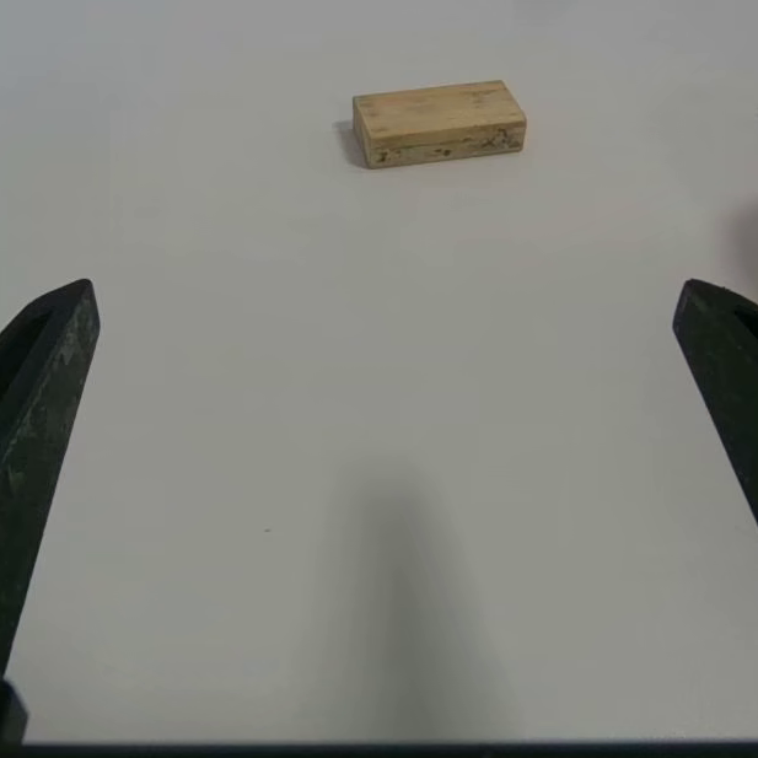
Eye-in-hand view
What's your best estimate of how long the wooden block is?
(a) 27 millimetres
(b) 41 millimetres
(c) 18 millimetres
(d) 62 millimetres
d
